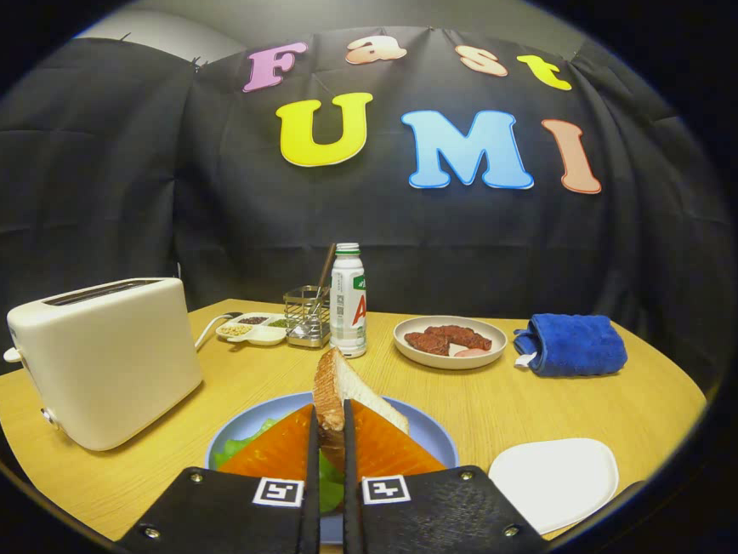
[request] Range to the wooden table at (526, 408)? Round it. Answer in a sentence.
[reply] I'd say 26 cm.
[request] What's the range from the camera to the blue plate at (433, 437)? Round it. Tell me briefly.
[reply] Maybe 20 cm.
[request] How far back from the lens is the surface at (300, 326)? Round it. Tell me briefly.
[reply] 48 cm.
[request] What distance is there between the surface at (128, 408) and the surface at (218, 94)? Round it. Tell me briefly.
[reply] About 120 cm.
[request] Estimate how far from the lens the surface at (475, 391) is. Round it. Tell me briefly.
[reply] Depth: 32 cm.
